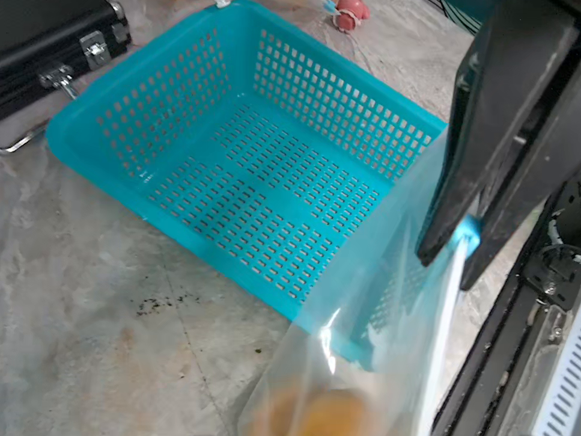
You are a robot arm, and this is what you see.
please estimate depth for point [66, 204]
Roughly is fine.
Approximately 18 in.

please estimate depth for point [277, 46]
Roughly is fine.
Approximately 19 in.

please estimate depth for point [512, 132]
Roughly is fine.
Approximately 4 in.

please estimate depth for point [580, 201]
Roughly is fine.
Approximately 17 in.

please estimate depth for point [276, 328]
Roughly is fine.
Approximately 16 in.

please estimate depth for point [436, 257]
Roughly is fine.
Approximately 5 in.

